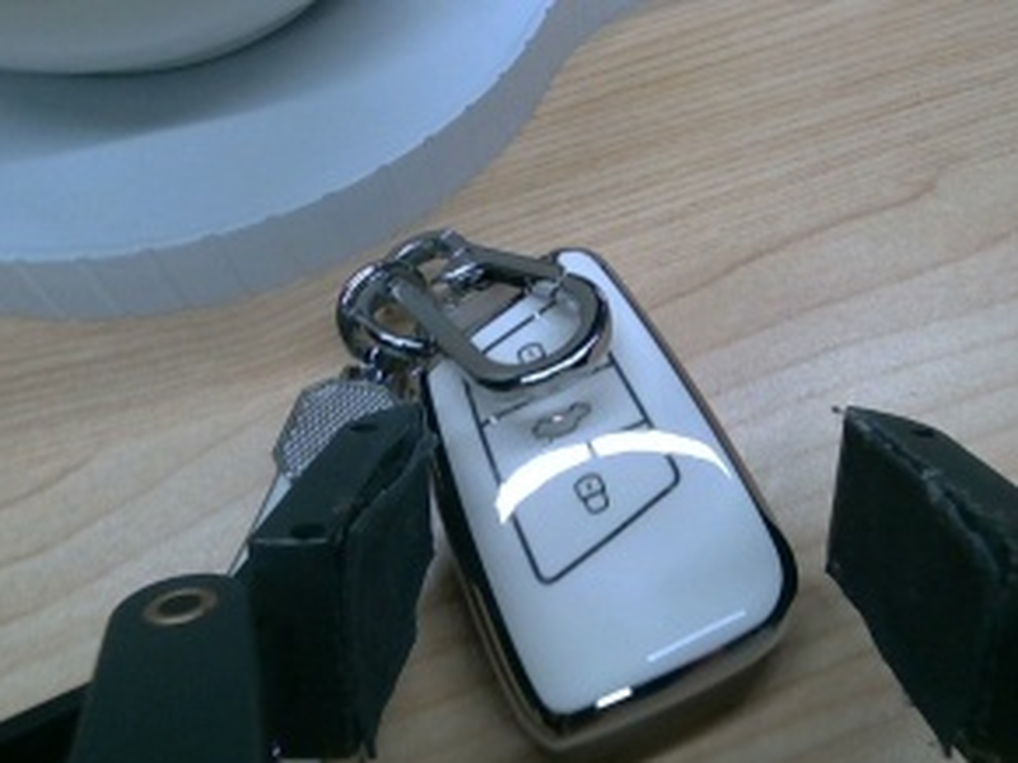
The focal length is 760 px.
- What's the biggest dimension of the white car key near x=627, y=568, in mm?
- 60 millimeters
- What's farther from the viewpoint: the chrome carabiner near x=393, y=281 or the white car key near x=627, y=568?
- the chrome carabiner
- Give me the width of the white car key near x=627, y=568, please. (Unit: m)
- 0.038 meters
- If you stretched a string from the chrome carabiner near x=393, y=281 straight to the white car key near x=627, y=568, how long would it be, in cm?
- 5.7 centimeters
